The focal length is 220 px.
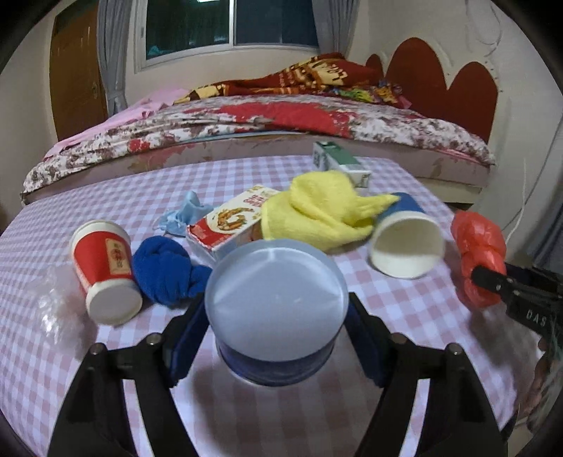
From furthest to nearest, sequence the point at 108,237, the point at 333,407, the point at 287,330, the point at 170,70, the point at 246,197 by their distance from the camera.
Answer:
the point at 170,70, the point at 246,197, the point at 108,237, the point at 333,407, the point at 287,330

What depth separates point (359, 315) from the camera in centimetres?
8.7

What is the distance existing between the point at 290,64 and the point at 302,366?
2.028 m

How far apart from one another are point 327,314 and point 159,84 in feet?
6.827

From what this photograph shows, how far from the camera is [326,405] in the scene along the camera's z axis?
0.109 metres

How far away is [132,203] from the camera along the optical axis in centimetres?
29.7

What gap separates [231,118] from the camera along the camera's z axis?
0.422 meters

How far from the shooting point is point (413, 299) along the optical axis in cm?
16.6

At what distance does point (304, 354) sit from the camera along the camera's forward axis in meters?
0.076

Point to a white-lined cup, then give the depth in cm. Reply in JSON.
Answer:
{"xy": [406, 243], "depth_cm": 17.4}

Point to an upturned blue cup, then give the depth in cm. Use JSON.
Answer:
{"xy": [276, 306], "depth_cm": 9.2}

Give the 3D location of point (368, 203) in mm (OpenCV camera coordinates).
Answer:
(95, -37, 199)

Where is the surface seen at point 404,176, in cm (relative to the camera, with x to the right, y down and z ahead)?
(26.3, -12.9, 36.3)

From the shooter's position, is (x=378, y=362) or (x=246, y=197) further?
(x=246, y=197)

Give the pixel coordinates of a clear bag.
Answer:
[56, 306]

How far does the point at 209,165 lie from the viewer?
389 millimetres

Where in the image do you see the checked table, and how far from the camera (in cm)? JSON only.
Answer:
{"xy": [405, 302], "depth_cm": 16.5}

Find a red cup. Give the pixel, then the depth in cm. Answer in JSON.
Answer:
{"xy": [106, 271], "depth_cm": 13.2}

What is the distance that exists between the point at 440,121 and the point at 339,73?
0.740 m

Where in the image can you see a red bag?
[477, 243]

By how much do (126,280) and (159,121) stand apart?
0.444 m

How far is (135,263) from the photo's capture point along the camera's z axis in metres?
0.148

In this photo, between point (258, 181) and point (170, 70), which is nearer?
point (258, 181)
